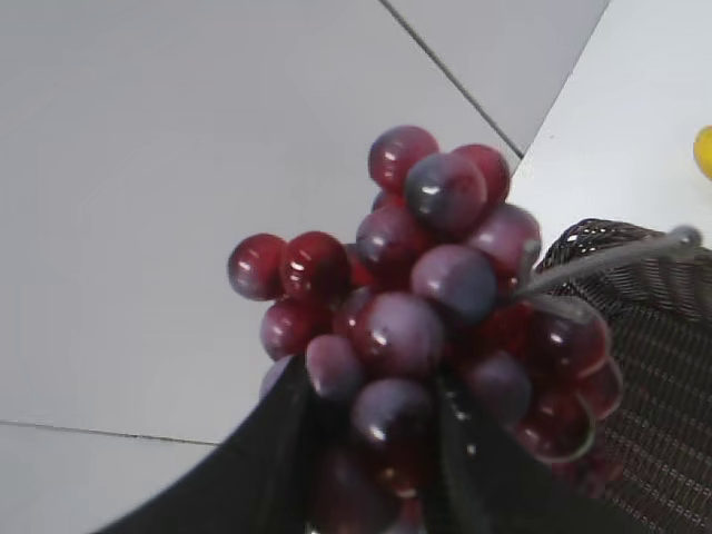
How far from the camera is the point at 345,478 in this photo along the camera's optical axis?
0.311 ft

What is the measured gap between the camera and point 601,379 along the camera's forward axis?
127 millimetres

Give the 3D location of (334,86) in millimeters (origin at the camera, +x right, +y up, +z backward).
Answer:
(-22, 144, -477)

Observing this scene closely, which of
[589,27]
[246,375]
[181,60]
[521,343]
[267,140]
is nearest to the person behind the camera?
[521,343]

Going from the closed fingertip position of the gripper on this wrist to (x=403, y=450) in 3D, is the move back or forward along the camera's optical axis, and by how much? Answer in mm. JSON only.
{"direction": "back", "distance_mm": 27}

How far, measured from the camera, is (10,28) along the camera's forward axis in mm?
337

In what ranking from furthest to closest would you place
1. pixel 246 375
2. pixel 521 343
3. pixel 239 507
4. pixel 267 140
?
pixel 246 375 > pixel 267 140 > pixel 521 343 > pixel 239 507

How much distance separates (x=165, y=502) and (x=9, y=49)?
371mm

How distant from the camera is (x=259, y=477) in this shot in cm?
7.2

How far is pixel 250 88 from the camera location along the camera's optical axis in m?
0.436

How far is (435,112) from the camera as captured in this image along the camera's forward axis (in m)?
0.551

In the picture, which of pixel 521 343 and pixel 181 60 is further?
pixel 181 60

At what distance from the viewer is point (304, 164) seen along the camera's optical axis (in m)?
0.492

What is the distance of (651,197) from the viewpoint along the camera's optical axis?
52.0 centimetres

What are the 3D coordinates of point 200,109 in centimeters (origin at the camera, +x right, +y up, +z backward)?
(-12.2, 10.9, -42.2)

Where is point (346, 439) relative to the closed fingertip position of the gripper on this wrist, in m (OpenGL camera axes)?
(-0.004, -0.002, 0.021)

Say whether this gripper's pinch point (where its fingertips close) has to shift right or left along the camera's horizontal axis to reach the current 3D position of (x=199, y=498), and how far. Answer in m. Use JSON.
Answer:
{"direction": "left", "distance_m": 0.022}

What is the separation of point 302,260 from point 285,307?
12 millimetres

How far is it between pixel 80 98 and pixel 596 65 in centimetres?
52.0

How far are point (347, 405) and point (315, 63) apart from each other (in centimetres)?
40.5

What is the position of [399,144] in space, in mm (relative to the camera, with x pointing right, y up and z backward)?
(10, 27, -138)

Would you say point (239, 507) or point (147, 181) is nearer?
point (239, 507)

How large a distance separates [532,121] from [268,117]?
33.2 centimetres

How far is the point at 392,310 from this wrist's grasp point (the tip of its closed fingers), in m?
0.027

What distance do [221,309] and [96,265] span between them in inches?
4.67

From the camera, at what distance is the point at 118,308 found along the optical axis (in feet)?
1.479

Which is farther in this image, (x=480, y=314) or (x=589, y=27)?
(x=589, y=27)
